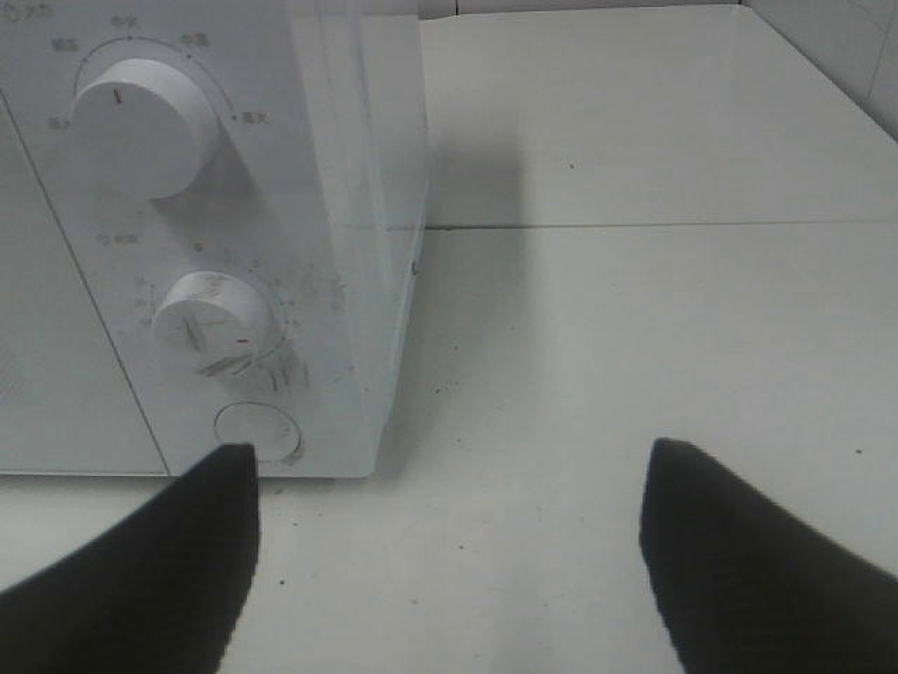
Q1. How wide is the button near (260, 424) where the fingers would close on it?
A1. Around 3.5 cm, I'd say.

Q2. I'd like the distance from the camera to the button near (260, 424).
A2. About 29.1 cm from the camera.

